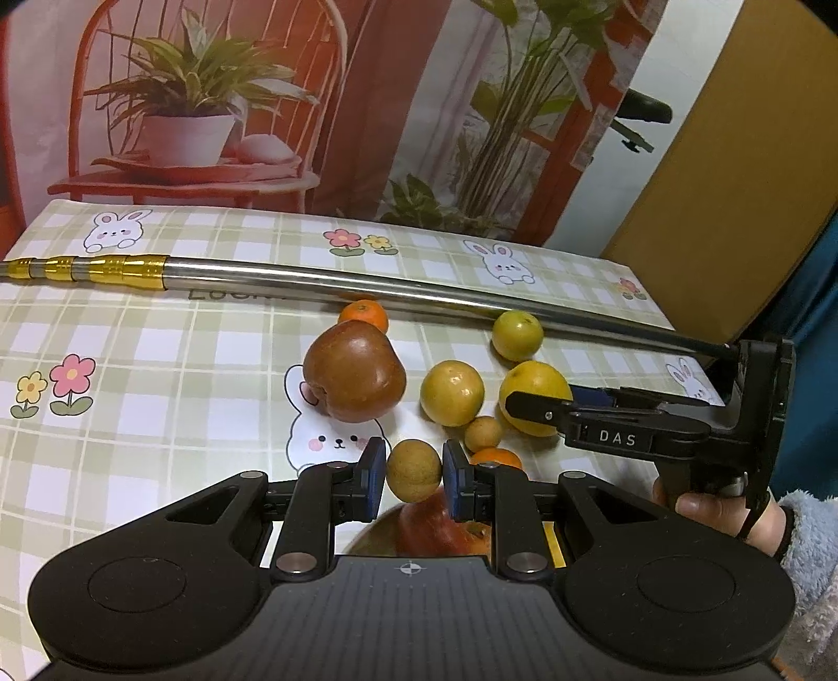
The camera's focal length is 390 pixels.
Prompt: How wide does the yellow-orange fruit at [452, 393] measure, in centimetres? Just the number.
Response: 4.6

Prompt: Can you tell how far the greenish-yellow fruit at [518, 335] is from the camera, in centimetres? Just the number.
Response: 33.6

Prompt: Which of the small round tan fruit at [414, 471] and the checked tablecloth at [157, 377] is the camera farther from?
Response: checked tablecloth

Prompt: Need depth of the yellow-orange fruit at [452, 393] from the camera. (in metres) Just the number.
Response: 0.267

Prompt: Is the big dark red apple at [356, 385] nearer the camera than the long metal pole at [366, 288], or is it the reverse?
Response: big dark red apple

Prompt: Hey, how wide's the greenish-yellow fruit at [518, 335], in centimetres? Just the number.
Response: 4.8

